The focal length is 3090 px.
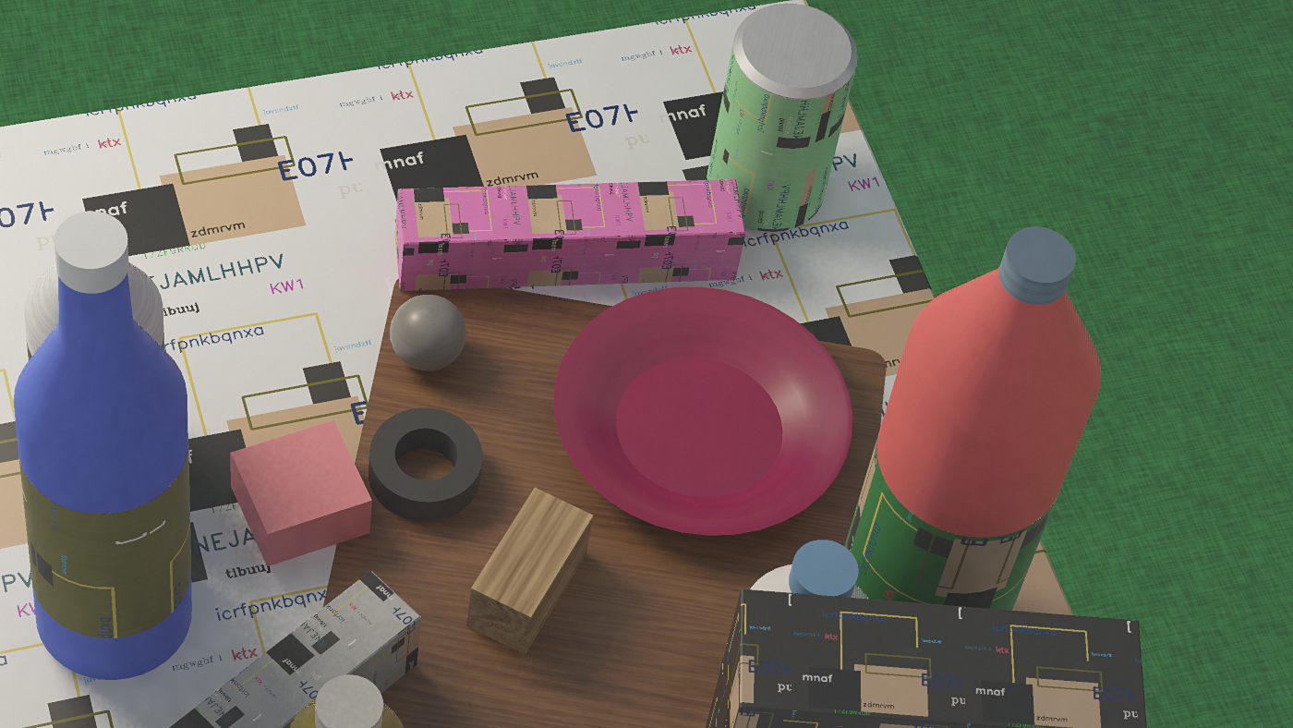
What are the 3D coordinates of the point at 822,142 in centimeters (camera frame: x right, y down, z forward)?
(9.4, -11.8, 164.6)

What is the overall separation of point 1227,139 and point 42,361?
1.77m

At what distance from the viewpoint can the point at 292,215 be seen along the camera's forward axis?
1675mm

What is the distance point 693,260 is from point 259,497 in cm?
28.0

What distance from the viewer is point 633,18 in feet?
9.54

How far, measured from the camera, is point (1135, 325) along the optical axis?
2.76m

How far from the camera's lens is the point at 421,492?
61.34 inches

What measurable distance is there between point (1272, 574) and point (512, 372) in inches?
46.24

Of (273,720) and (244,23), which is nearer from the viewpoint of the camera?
(273,720)

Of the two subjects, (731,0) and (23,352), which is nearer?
(23,352)

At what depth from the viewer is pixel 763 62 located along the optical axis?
1613 mm

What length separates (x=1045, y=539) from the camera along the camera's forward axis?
262.0 cm

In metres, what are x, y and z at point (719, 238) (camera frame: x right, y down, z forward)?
(0.039, -0.067, 1.649)

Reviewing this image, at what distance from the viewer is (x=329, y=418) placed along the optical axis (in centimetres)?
160.1

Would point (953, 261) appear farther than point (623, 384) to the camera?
Yes

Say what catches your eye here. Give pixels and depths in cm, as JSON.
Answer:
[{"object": "block", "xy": [529, 570], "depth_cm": 151.8}, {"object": "plate", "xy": [703, 410], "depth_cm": 162.4}]

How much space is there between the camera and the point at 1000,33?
9.675 feet

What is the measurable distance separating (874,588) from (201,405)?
36.8 cm
